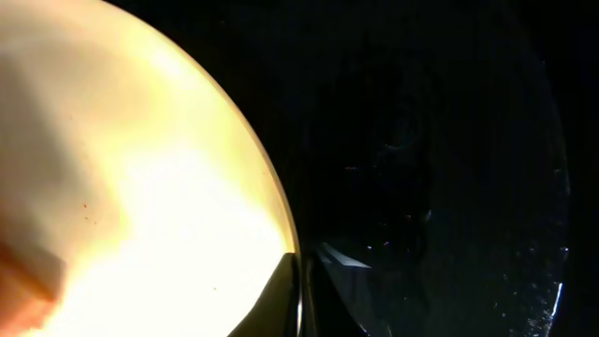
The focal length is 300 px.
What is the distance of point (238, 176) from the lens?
0.107 metres

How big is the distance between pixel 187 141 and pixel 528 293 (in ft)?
0.419

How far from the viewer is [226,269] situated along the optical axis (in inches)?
4.51

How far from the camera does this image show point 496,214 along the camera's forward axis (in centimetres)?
9.9

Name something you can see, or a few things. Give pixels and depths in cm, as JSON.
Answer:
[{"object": "plate", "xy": [140, 168], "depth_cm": 11.4}, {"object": "tray floor", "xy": [430, 187], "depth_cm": 10.1}]

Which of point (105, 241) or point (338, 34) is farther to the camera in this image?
point (105, 241)

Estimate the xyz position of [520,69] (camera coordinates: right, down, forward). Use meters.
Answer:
(0.066, -0.029, 0.089)

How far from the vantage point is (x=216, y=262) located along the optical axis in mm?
115

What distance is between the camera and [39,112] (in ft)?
0.384

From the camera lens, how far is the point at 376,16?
0.307 feet

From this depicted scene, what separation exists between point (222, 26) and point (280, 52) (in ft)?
0.071

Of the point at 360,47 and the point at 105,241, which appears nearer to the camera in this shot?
the point at 360,47

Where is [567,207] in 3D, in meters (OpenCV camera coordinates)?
(0.085, 0.013, 0.094)

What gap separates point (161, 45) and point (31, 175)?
0.268 feet

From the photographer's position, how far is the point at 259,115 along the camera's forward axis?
10.4cm

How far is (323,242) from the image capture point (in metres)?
0.109

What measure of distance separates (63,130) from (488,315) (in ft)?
0.563
